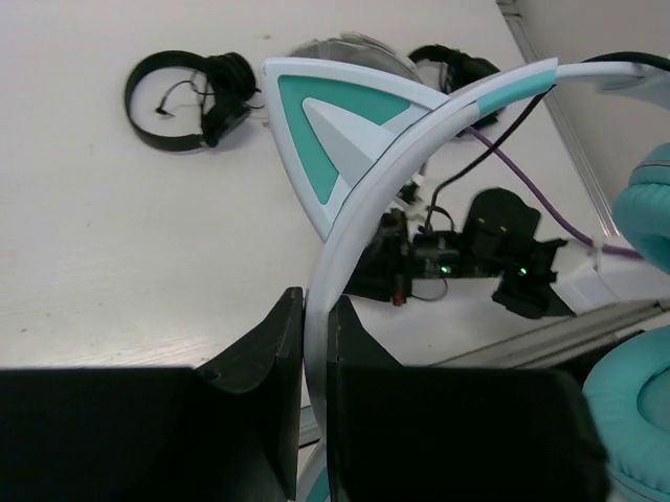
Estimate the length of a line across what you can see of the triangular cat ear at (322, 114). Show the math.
True span ≈ 4.1 cm
Edge pixels: (264, 64), (376, 161)
Span in pixels = √((376 − 264)² + (161 − 64)²) = 148 px
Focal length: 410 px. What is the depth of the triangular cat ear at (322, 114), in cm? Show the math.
Depth = focal length × true span ÷ span in pixels = 410 × 4.1 ÷ 148 = 11.4 cm
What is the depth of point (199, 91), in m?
0.571
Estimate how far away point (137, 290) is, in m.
0.476
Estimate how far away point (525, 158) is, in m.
0.733
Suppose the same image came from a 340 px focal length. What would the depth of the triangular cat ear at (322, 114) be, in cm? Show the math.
Depth = focal length × true span ÷ span in pixels = 340 × 4.1 ÷ 148 = 9.4 cm
